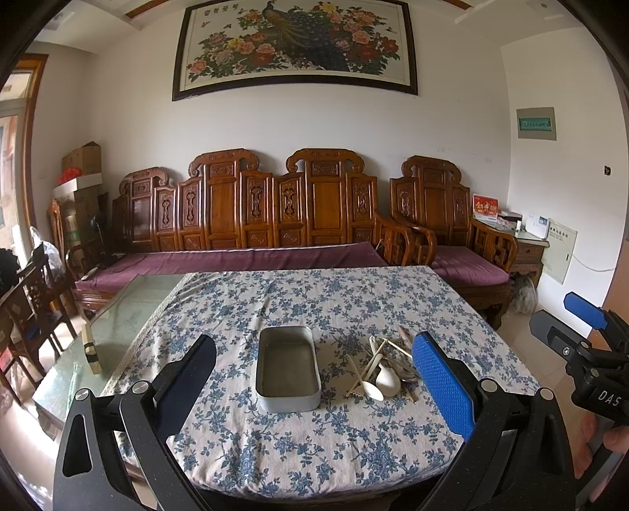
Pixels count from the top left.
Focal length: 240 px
**Question:** Estimate the extra distance from the camera to the empty grey metal tin near [287, 368] compared with the blue-flowered tablecloth near [322, 440].
**Answer:** about 6.3 inches

**Question:** Would you say the carved wooden sofa near [275, 220] lies more than 50 inches from where the camera is? Write 1 for yes and 0 for no.
**Answer:** 1

**Question:** From the camera's point of view, is the spot at pixel [221, 364] or the spot at pixel [377, 470] farther away?
**Answer:** the spot at pixel [221, 364]

**Question:** what is distance between the empty grey metal tin near [287, 368] and the blue-flowered tablecloth near [322, 440]
**Answer:** about 7.6 inches

**Question:** Which one is closer up, the spot at pixel [506, 353] or the spot at pixel [394, 420]?
**Answer:** the spot at pixel [394, 420]

**Question:** The spot at pixel [426, 125] — depth?
**Answer:** about 56.3 inches

**Question:** How far away does the spot at pixel [202, 167] sit from the point where this was shot?
**Answer:** about 57.3 inches

**Question:** How far into the scene is the spot at pixel [326, 453], counting from the camera?
**Answer:** about 12.5 inches

